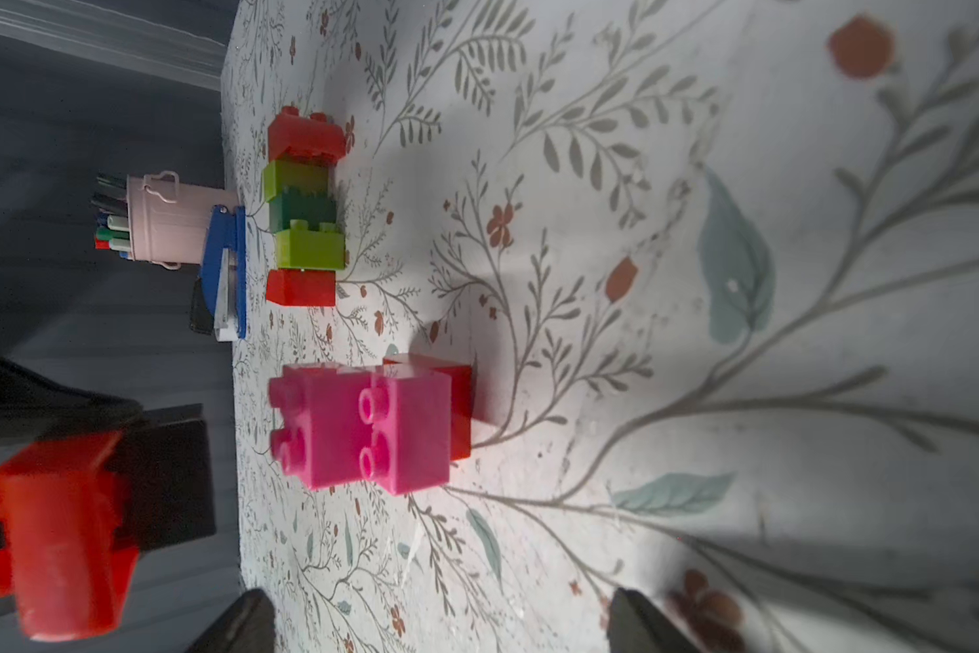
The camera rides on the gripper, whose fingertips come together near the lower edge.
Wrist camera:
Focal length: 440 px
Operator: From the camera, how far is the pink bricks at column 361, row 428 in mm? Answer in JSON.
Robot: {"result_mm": 134}
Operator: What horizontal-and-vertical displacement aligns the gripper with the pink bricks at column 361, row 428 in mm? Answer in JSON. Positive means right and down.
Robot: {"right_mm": -27, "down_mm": -12}
